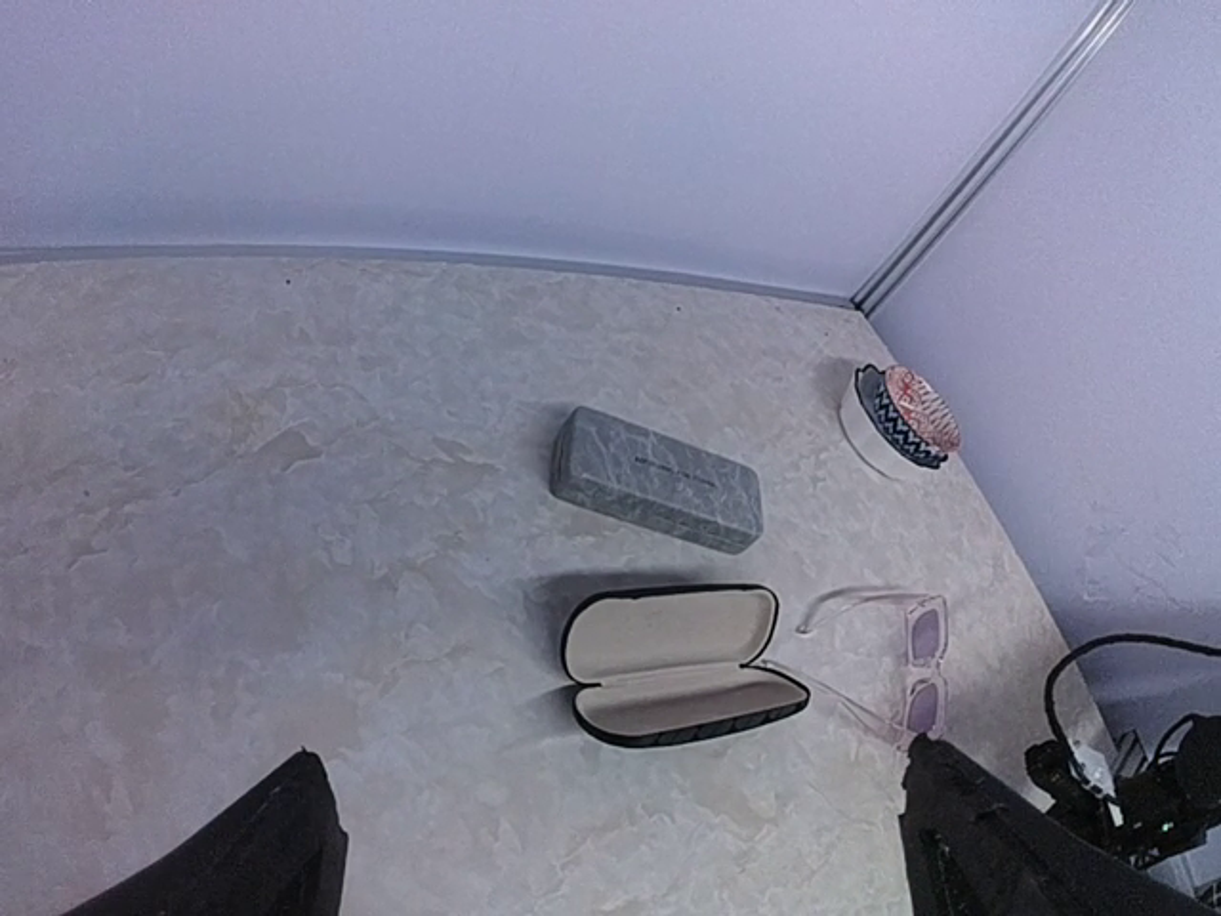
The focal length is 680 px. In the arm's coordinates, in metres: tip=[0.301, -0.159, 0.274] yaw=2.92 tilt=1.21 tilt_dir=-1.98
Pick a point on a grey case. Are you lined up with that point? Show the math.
Grey case: at (617, 468)
Spot straight below the gripper: (384, 882)
Gap right in the picture ~ 0.112 m
Gap up in the picture ~ 0.277 m
Picture right, in the arm's axes = (cos(yaw), sin(yaw)) = (cos(2.92), sin(2.92)) = (-0.976, 0.220)
Picture up, in the arm's axes = (-sin(yaw), cos(yaw)) = (-0.220, -0.976)
Move = gap right * picture right + gap up * picture up = 0.112 * (-0.976, 0.220) + 0.277 * (-0.220, -0.976) = (-0.170, -0.246) m
Target = tip + move = (0.301, -0.159) + (-0.170, -0.246) = (0.131, -0.405) m
Length of the move = sqrt((-0.170)**2 + (-0.246)**2) = 0.299 m
Lined up (within 0.02 m)? 0.299 >= 0.02, so no
